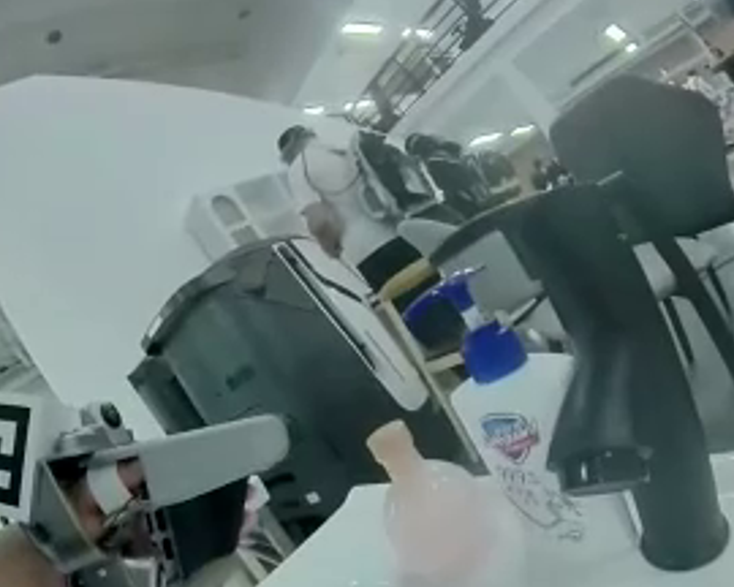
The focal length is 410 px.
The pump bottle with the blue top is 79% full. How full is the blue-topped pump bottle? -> 79%
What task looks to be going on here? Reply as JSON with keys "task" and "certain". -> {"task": "possibly reaching for or moving bottles on a white surface", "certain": false}
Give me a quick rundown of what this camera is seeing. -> It's a tilted, slightly hazy view of a large indoor space with ceiling lights and a railing up high. A white pump bottle with a blue top, a pinkish translucent bottle and a black device stand close to the camera on a white surface. Behind them are a big dark bin-like container and a person in a light top.
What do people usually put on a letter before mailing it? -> A postage stamp
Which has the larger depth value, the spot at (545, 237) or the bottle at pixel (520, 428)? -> bottle at pixel (520, 428)
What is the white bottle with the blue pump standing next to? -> It's next to the pinkish translucent bottle, with a black device on its other side.
